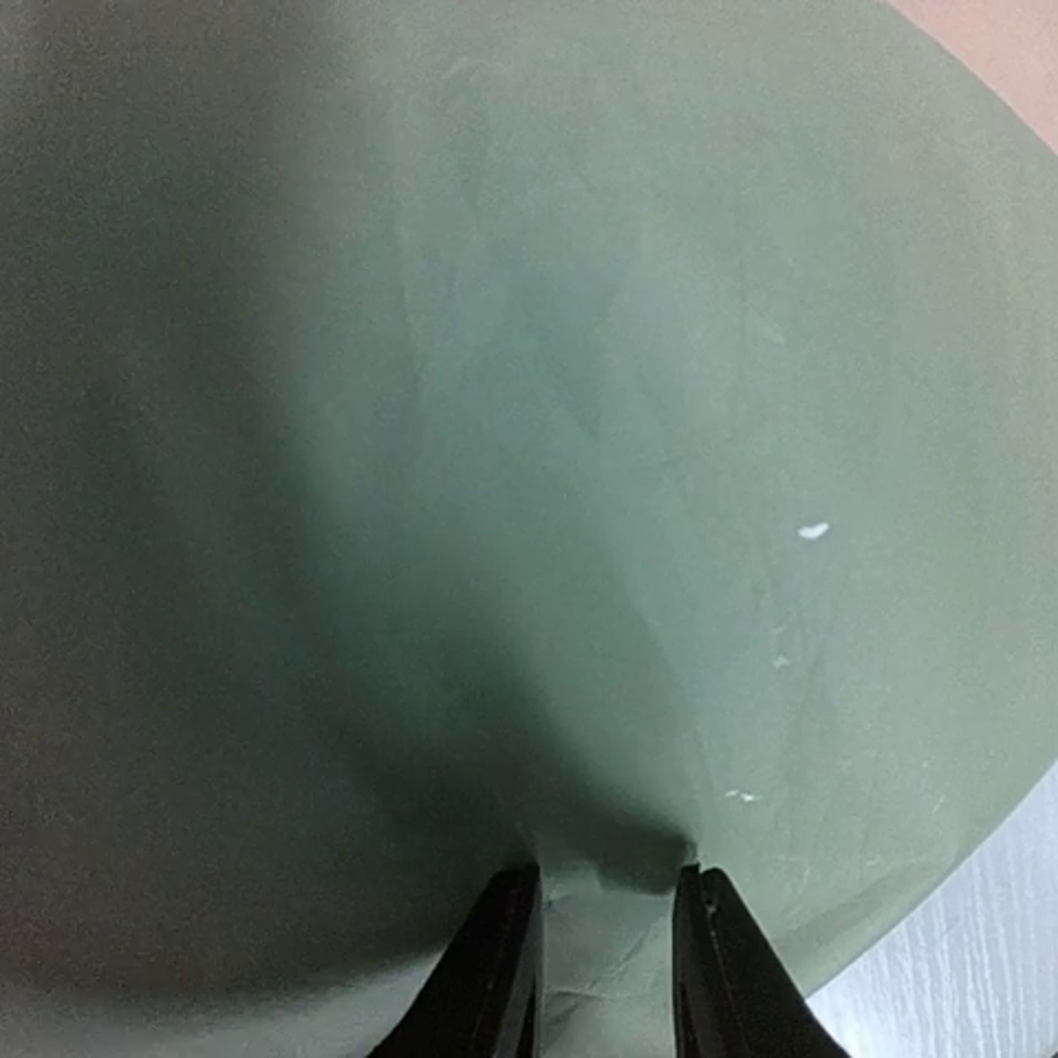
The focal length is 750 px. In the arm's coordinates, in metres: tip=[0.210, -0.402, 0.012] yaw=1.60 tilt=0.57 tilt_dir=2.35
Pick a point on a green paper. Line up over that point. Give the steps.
Green paper: at (704, 441)
Where the gripper would land: (587, 857)
Error right in the picture: about 0.017 m
Error up in the picture: about 0.062 m
Picture right, in the arm's axes = (cos(yaw), sin(yaw)) = (cos(1.60), sin(1.60)) = (-0.029, 1.000)
Picture up, in the arm's axes = (-sin(yaw), cos(yaw)) = (-1.000, -0.029)
Move = error right * picture right + error up * picture up = 0.017 * (-0.029, 1.000) + 0.062 * (-1.000, -0.029) = (-0.062, 0.015) m
Goal = tip + move = (0.210, -0.402) + (-0.062, 0.015) = (0.148, -0.387) m
Length of the move = sqrt((-0.062)^2 + 0.015^2) = 0.064 m
Already lined up (within 0.02 m)? 0.064 >= 0.02, so no
